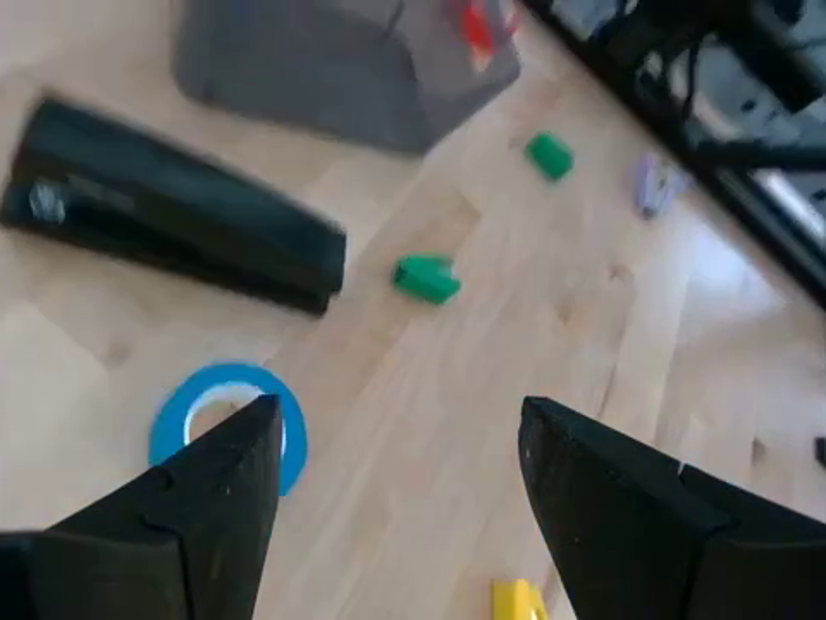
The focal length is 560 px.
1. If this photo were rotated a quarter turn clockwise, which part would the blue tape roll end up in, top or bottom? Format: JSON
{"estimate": "top"}
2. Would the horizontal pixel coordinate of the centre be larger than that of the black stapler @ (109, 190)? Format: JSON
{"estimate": "yes"}
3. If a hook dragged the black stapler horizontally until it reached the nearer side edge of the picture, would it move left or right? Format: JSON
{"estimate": "left"}
